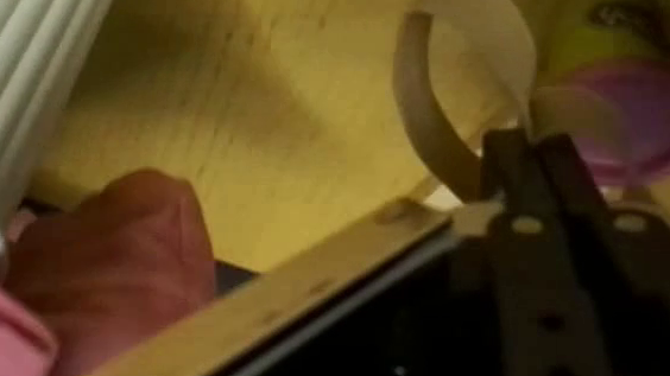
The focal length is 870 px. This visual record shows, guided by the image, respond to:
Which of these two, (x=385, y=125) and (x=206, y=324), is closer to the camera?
(x=206, y=324)

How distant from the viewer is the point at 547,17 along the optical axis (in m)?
0.294

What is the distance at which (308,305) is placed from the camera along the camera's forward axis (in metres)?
0.108

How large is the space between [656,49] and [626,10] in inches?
0.86

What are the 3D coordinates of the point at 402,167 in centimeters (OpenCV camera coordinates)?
(2.8, -0.9, 36.0)

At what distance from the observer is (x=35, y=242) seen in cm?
21.9

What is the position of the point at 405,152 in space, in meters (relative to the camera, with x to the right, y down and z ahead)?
(0.029, -0.015, 0.353)

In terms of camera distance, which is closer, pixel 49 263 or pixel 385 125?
pixel 49 263

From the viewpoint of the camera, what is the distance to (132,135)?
371mm

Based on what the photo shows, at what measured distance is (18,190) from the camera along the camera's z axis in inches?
7.35

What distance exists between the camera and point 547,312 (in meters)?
0.099

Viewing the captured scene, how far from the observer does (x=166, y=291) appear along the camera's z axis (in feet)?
0.658

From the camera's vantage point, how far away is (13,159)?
0.589ft

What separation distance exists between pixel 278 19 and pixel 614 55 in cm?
12.4

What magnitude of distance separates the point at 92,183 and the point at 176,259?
0.200m

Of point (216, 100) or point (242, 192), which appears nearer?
point (216, 100)

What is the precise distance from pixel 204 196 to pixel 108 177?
4.3cm
